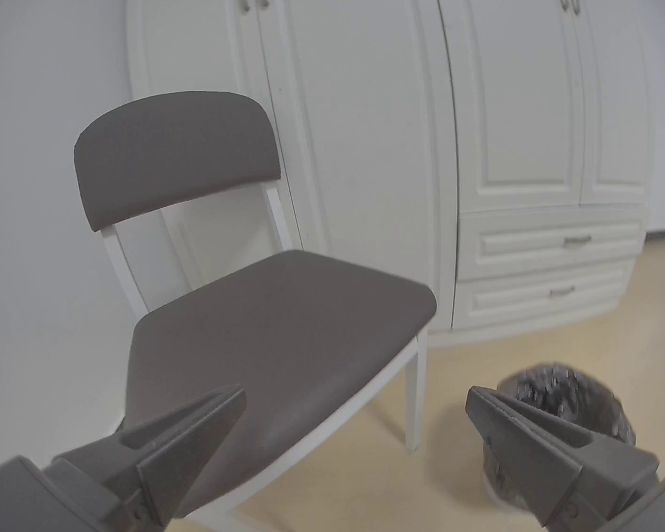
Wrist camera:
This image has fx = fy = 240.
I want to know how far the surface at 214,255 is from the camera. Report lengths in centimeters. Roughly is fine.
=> 66 centimeters
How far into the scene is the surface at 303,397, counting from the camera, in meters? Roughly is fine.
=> 0.19 meters
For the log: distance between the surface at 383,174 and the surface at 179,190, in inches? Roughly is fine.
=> 17 inches
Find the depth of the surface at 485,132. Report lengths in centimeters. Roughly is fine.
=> 46 centimeters
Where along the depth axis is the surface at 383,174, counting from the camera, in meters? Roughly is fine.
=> 0.53 meters
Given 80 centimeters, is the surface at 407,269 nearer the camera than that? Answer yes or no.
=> yes
